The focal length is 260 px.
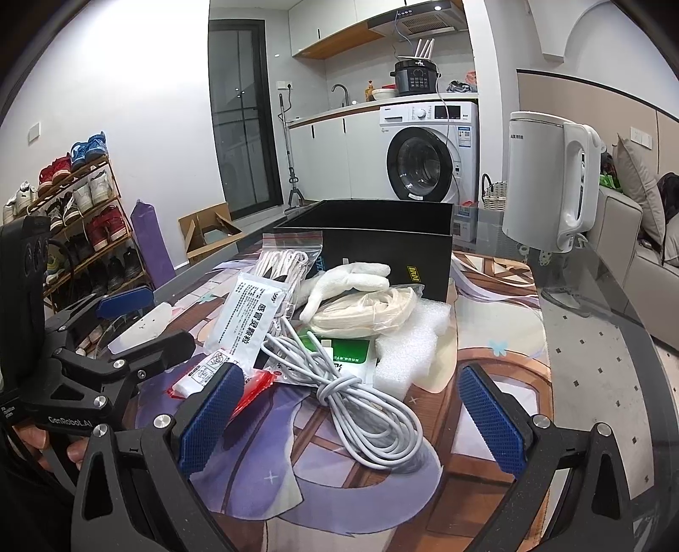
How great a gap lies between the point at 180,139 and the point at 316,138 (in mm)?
1193

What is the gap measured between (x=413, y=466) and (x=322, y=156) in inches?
89.92

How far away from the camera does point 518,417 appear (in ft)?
0.22

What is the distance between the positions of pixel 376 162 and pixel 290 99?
4.301 feet

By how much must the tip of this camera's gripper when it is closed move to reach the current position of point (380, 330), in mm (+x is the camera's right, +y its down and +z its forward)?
(18, -11, 49)

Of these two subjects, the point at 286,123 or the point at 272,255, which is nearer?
the point at 272,255

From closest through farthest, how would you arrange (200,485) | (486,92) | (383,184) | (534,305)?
(200,485) < (534,305) < (486,92) < (383,184)

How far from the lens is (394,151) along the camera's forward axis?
4.495 ft

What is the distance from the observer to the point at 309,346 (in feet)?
0.66

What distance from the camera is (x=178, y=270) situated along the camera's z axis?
4.505ft

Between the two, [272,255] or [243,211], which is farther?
[243,211]

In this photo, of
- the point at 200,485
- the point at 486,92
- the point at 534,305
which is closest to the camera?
the point at 200,485

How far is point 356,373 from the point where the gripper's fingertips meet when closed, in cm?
5.5

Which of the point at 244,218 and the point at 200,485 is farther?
the point at 244,218

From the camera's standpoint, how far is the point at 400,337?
17.9 cm

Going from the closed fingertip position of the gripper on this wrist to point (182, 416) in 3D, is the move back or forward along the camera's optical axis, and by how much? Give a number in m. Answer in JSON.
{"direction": "back", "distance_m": 0.063}

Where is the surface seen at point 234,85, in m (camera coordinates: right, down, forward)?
(-1.066, -1.887, 1.595)

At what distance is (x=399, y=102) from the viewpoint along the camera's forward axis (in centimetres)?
124.1

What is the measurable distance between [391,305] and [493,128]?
1314 mm

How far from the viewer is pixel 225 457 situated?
12.8 cm

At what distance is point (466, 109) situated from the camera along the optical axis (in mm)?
975

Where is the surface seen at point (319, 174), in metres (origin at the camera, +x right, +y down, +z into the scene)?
(-0.292, -1.068, 2.139)

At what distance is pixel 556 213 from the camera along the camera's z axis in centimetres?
30.1

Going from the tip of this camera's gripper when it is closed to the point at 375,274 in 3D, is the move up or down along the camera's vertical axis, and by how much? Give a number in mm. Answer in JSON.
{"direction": "up", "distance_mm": 54}

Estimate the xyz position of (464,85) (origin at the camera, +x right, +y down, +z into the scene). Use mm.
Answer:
(625, -1165, 1001)

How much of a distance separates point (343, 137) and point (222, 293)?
1877mm

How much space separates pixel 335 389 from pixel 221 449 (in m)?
0.09
